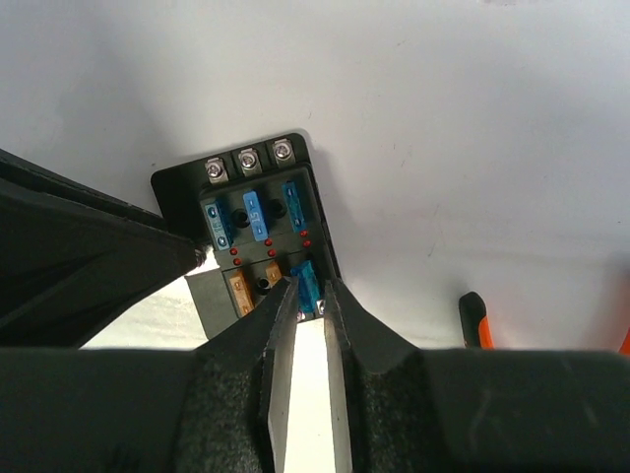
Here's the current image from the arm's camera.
* **point x=456, y=267 z-depth:** 18 cm
* **estimated depth of point x=607, y=239:** 18 cm
* **camera-to-point x=289, y=61 distance:** 16 cm
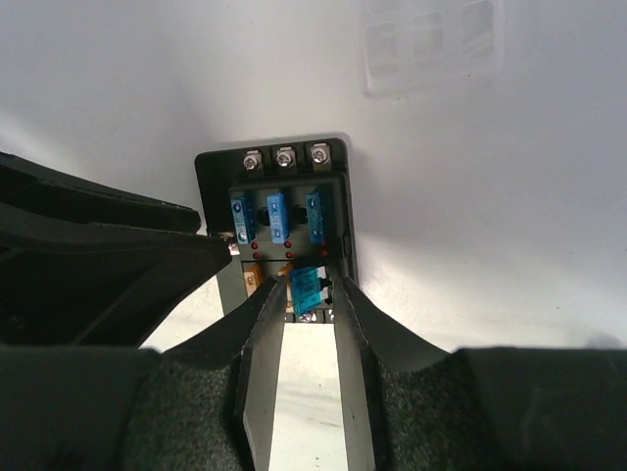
* **point x=494, y=271 z-depth:** 16 cm
* **estimated depth of point x=374, y=362:** 7 cm
* **camera-to-point x=265, y=175 distance:** 17 cm
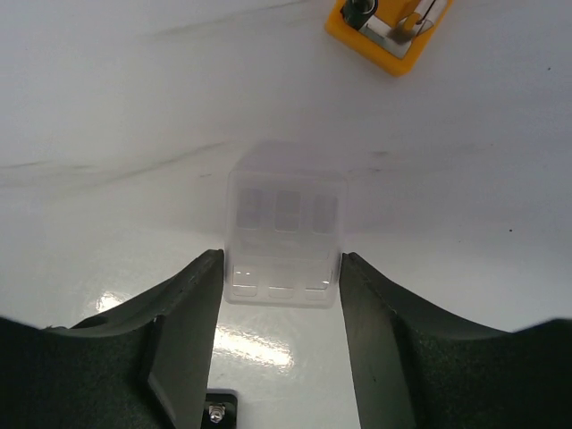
* **point x=375, y=117 z-depth:** 15 cm
* **estimated depth of point x=106, y=113:** 15 cm
* **camera-to-point x=363, y=348 distance:** 11 cm
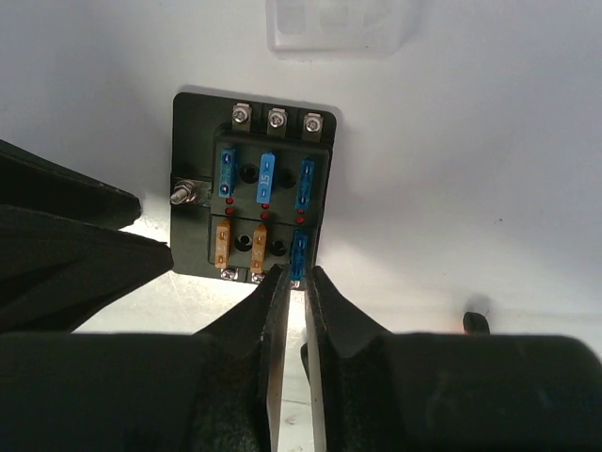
* **point x=127, y=72 z-depth:** 16 cm
* **estimated depth of point x=61, y=243:** 12 cm
* **camera-to-point x=296, y=285 distance:** 18 cm
